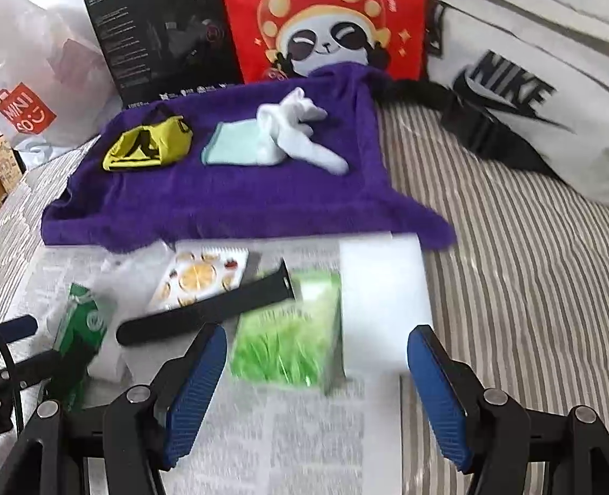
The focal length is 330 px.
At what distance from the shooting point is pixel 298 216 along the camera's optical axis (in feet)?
0.744

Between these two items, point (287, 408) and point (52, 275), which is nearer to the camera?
point (287, 408)

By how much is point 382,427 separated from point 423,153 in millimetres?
246

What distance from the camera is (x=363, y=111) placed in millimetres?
294

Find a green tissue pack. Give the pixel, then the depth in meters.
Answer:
[295,336], 0.180 meters

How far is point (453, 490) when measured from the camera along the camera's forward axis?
132mm

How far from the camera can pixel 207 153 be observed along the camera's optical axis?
313 mm

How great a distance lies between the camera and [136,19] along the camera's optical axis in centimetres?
32.1

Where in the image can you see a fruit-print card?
(201, 278)

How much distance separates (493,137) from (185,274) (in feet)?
0.961

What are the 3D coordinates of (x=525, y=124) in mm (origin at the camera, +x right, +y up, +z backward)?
(210, 118, -249)

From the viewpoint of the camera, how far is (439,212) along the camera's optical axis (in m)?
0.252

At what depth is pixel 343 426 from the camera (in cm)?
16.6

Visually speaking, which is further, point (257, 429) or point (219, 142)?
point (219, 142)

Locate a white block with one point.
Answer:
(383, 299)

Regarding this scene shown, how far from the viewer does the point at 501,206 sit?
24.7cm

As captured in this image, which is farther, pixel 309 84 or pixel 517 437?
pixel 309 84

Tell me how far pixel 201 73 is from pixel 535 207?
426mm

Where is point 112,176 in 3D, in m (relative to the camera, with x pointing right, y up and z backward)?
(-0.226, 0.081, -0.336)

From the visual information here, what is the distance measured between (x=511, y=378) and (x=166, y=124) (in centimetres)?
38.7
